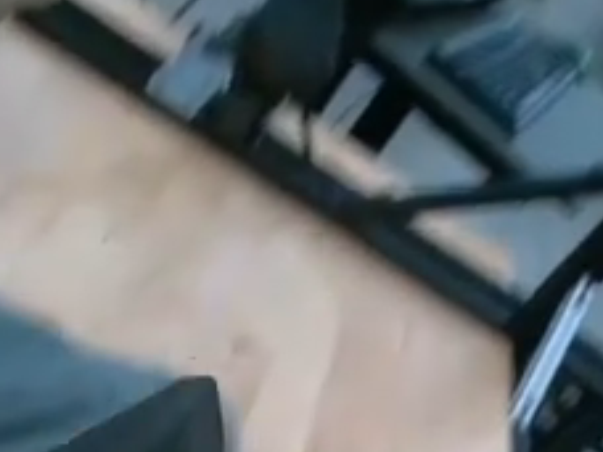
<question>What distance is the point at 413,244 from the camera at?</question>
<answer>886 mm</answer>
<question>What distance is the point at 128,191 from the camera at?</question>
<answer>727 mm</answer>
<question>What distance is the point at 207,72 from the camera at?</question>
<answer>892 mm</answer>
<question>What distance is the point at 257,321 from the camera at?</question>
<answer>696 mm</answer>
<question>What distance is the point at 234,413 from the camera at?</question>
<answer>611 mm</answer>
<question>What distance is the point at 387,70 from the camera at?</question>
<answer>1134 mm</answer>
